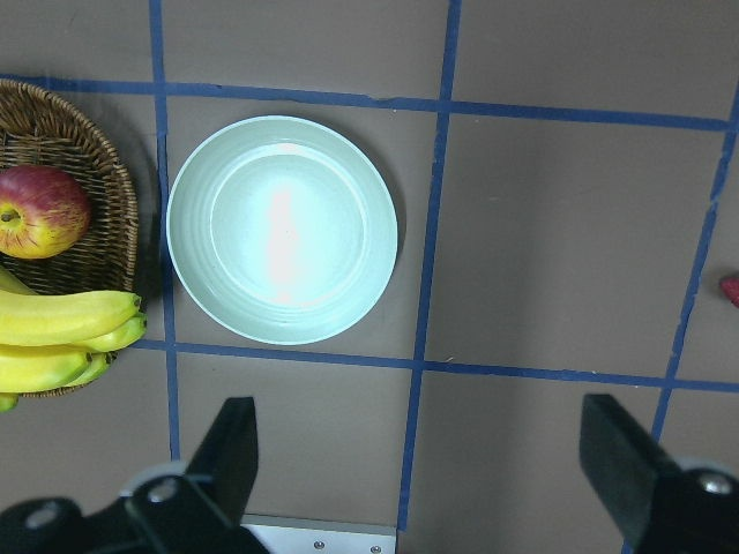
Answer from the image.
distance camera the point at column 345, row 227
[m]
About 0.474m
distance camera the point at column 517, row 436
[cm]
About 53.9cm
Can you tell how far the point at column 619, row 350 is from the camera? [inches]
About 20.0in
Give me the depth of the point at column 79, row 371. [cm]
About 44.1cm
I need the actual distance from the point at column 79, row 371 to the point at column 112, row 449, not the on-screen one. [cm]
About 16.0cm
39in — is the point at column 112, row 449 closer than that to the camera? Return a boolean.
True
